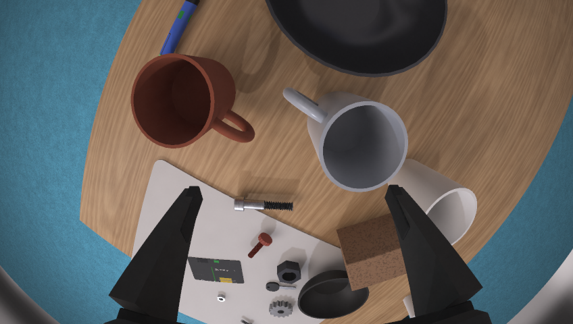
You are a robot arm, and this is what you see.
the box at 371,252 left/right from fingers: right: 9 centimeters
end effector lateral offset to the mug at 353,138: right: 7 centimeters
the mug at 186,101 forward distance from tips along the gripper's pointing direction: 16 centimeters
TCP to the bolt at 259,204 along tool axis: 12 centimeters
